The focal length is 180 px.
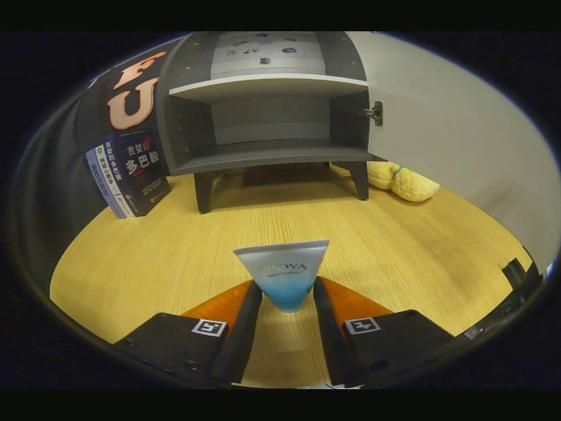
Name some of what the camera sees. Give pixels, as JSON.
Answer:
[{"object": "wooden table", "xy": [154, 251]}, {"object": "bare bottom shelf", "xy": [271, 155]}, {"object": "small grey cabinet", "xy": [265, 117]}, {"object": "yellow soft toy", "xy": [402, 182]}]

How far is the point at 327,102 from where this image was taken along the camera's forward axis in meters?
0.491

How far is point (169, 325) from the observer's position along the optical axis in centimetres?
6.1

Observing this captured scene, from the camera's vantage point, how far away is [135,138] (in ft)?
1.012

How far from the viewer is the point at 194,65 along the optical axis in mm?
285

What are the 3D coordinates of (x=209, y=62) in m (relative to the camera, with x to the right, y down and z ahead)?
(-0.220, -0.481, 0.362)

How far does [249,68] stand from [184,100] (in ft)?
0.917

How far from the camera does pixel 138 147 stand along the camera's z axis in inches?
12.75

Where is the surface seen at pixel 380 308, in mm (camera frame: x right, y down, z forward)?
(68, 65, 85)

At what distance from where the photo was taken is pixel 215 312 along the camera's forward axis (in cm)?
9.3

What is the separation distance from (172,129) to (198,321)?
32.7cm

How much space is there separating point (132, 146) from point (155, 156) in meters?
0.110

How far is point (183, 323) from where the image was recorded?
0.067 m

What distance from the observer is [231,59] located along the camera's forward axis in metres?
0.382
